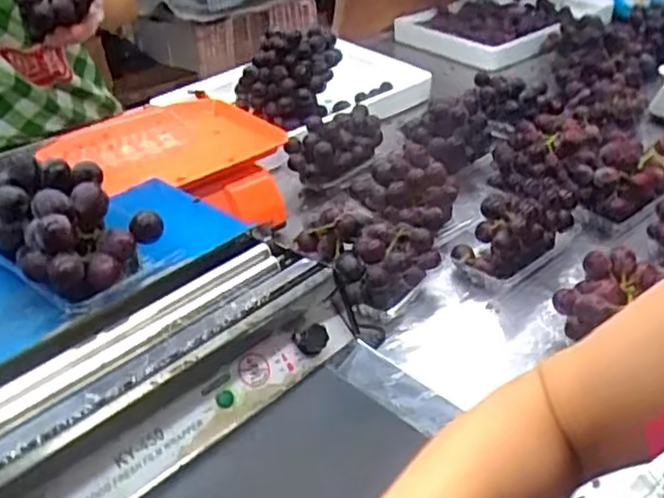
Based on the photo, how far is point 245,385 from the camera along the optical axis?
56.4cm

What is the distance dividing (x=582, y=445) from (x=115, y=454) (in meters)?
0.319

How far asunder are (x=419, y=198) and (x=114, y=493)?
535mm

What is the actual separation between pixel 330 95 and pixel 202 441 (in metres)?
0.744

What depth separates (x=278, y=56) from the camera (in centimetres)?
107.6

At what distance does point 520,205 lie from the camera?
2.796 ft

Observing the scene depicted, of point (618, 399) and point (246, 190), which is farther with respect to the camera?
point (246, 190)

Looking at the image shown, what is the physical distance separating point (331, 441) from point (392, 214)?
425mm

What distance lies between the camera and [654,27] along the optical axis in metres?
1.269

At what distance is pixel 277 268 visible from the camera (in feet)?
2.080

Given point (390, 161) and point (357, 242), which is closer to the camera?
point (357, 242)

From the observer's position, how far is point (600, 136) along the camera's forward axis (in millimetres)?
1042

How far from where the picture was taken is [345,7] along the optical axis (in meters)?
1.443

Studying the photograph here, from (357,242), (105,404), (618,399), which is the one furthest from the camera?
(357,242)

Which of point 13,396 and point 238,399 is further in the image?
point 238,399

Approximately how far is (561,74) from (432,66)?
8.86 inches

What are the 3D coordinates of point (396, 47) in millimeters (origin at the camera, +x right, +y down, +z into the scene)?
(126, -395, 1399)

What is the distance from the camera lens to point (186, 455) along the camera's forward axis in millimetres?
523

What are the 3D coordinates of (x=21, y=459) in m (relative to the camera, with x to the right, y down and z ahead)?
(-0.194, 0.132, 0.447)

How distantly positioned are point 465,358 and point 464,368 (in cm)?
1.3

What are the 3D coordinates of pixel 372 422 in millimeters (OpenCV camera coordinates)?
(31, 132, 544)

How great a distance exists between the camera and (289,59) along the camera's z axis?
3.556ft

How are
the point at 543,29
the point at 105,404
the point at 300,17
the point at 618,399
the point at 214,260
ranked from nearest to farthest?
1. the point at 618,399
2. the point at 105,404
3. the point at 214,260
4. the point at 543,29
5. the point at 300,17
